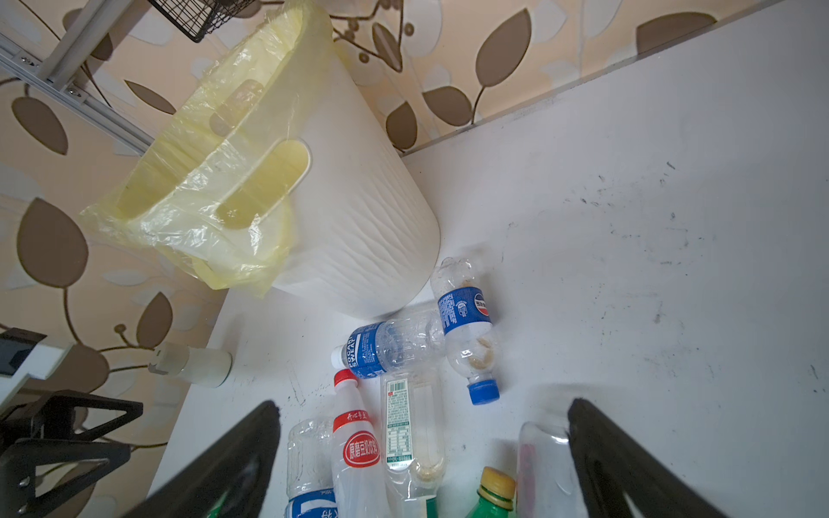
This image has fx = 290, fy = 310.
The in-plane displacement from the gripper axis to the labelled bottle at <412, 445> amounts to 10 millimeters left and 199 millimeters down.
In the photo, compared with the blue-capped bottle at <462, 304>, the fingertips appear lower.
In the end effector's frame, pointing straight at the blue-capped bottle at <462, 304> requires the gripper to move down.
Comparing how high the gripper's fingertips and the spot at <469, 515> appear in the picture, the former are higher.
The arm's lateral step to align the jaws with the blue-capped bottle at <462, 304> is 44 millimeters right.
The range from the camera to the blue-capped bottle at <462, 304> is 327 millimeters.
